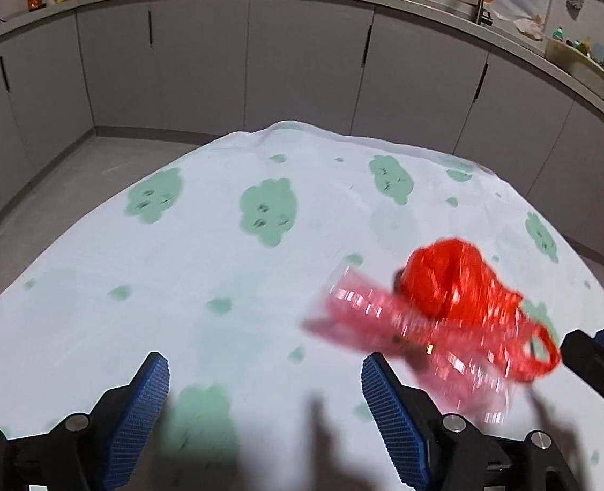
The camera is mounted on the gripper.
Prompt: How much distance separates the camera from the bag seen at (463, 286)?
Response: roughly 7.3 inches

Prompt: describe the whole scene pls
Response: A white tablecloth with green cartoon shapes covers a table, with crumpled red and translucent pink plastic lying on the right side. Black gripper fingers with ridged blue pads reach in from the bottom edge. Grey cabinets and a countertop run along the back.

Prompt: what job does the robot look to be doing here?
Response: It looks like the gripper is about to pick up the crumpled plastic from the table.

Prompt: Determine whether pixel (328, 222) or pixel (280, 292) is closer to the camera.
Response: pixel (280, 292)

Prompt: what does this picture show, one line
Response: A wrist camera view of a gripper over a patterned tablecloth with red and pink plastic on it, in front of grey cabinets.

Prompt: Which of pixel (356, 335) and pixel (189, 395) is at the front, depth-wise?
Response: pixel (189, 395)

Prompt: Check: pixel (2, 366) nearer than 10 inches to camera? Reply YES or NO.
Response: YES

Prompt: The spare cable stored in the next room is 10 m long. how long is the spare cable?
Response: The spare cable is 10 m long.

